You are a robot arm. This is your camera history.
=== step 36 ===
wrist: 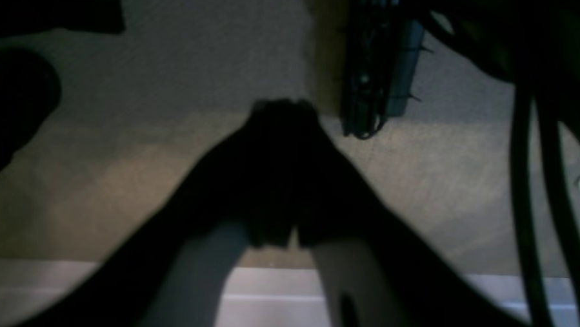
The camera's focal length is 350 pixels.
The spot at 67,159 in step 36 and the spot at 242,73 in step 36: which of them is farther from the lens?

The spot at 67,159 in step 36.

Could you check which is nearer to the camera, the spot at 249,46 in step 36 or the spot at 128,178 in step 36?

The spot at 249,46 in step 36.

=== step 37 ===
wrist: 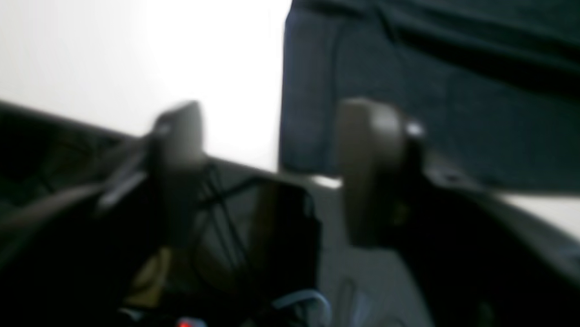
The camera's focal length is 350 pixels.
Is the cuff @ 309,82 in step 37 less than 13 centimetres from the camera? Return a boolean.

False

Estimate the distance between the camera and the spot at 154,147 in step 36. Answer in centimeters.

77.8 centimetres.

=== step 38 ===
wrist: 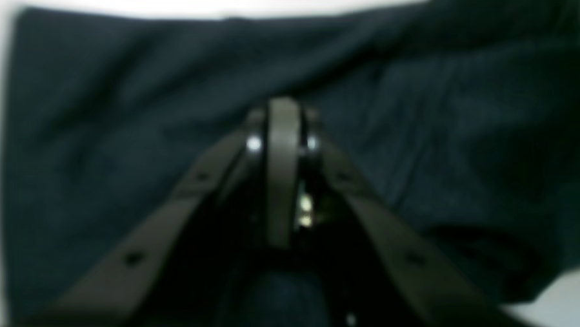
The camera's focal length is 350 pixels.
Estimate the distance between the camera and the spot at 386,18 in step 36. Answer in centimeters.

52.5 centimetres.

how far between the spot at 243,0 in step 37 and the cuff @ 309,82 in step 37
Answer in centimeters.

6.0 centimetres.

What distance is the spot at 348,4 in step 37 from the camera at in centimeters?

20.3 centimetres.

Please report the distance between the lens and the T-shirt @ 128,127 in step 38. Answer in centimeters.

13.8 centimetres.

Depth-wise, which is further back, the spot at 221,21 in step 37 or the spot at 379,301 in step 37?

The spot at 379,301 in step 37.

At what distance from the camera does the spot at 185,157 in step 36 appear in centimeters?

79.8 centimetres.

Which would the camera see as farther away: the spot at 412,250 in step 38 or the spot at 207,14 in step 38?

The spot at 207,14 in step 38.

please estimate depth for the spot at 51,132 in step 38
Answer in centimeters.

13.2 centimetres.

